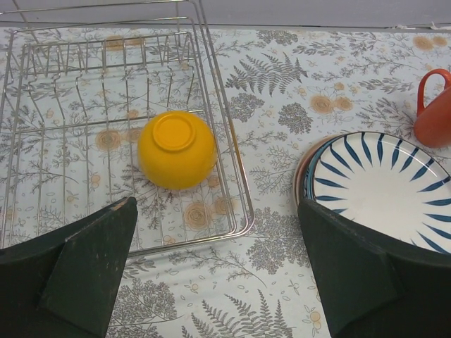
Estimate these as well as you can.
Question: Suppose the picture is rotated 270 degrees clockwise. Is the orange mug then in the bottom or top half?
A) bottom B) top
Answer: B

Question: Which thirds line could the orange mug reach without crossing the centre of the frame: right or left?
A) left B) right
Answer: B

